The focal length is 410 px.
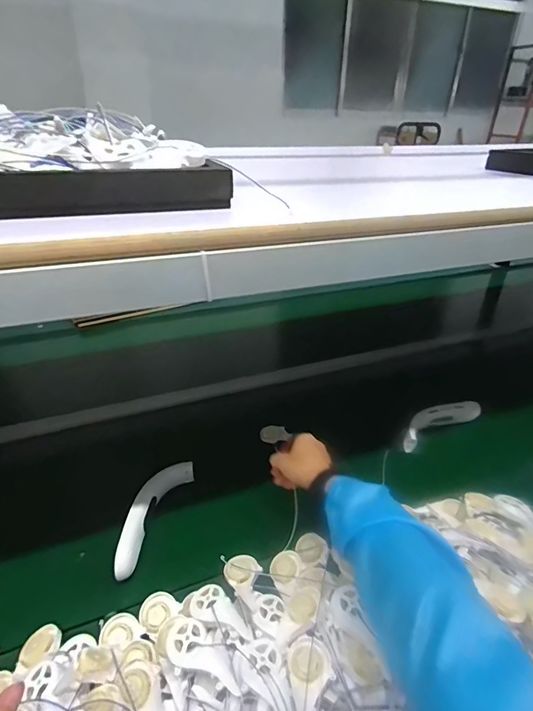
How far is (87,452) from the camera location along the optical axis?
137.8 cm

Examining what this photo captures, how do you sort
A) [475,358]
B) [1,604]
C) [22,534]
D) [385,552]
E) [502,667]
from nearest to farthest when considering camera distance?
[502,667], [385,552], [1,604], [22,534], [475,358]

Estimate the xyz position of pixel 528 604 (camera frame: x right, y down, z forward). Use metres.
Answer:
(0.313, 0.298, 0.475)

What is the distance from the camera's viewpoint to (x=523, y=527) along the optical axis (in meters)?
0.581

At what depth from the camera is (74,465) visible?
135.8 cm

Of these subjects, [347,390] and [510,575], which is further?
[347,390]

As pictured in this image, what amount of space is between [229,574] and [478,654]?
0.325 metres

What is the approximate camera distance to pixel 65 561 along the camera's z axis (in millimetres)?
570

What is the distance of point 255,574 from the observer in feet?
1.726

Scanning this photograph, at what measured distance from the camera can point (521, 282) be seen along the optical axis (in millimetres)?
1721

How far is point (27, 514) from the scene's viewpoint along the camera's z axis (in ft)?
4.329

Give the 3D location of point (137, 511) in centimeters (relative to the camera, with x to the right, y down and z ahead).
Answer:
(-18.6, 22.6, 58.5)

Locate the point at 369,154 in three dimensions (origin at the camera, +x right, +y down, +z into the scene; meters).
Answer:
(0.255, -0.497, 1.021)

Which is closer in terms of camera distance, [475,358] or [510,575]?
[510,575]

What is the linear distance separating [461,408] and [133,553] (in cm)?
65.5

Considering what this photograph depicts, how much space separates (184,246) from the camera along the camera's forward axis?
1.046 feet

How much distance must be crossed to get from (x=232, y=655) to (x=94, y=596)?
226 millimetres

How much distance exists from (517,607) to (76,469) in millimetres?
1300

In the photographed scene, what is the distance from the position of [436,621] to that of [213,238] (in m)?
0.342

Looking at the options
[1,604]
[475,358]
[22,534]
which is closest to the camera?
[1,604]

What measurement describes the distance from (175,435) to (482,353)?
1440 millimetres

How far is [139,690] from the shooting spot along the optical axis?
0.400 m
